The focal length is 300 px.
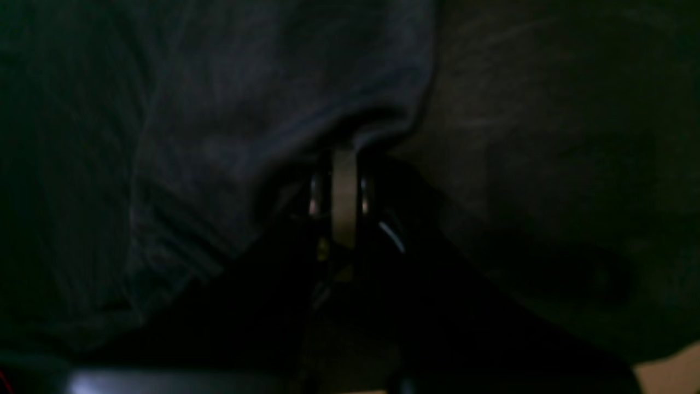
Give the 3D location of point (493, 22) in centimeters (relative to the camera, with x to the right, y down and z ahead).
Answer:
(4.1, -5.1, 8.6)

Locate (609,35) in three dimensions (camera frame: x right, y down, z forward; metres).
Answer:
(0.069, -0.043, 0.079)

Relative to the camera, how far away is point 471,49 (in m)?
0.090

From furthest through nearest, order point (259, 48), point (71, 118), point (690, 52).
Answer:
1. point (71, 118)
2. point (259, 48)
3. point (690, 52)

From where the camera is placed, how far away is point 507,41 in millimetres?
87

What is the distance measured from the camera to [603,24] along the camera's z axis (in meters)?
0.079

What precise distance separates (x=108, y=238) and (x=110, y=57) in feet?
0.348

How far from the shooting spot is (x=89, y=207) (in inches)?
6.93

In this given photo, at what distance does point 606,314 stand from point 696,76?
76 mm

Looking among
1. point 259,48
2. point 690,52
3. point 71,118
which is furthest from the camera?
point 71,118

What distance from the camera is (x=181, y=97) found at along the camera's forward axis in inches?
5.09

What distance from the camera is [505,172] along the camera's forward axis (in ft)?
0.320

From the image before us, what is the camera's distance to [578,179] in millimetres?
92

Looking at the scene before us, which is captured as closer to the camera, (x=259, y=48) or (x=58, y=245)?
(x=259, y=48)

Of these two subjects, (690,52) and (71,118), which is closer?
(690,52)

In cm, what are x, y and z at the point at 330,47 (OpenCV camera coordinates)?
(-0.7, -5.2, 10.3)

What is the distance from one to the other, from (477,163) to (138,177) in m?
0.161

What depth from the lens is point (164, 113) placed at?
13.5cm

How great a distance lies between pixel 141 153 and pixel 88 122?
36 millimetres

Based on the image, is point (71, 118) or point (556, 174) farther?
point (71, 118)

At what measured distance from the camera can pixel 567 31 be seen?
82 mm

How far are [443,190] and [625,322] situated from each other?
7.6cm
